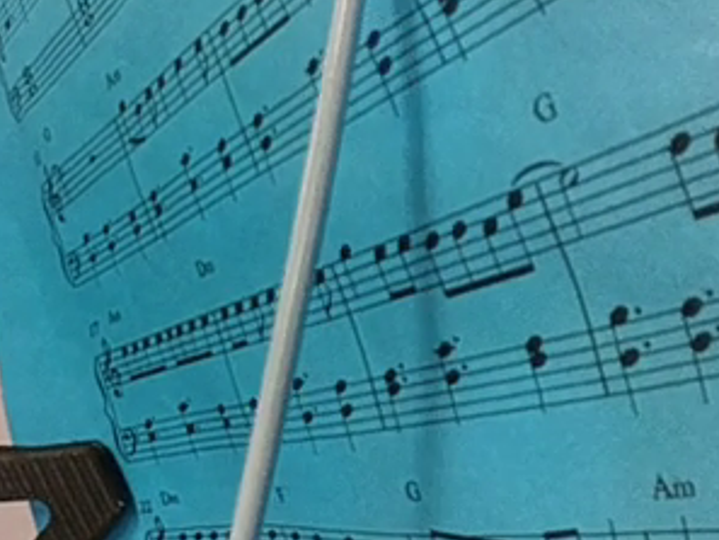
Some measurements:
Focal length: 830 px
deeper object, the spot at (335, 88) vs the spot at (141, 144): The spot at (141, 144)
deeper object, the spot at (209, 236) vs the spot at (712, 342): The spot at (209, 236)
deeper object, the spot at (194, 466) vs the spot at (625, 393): The spot at (194, 466)
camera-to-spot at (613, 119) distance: 0.070 m
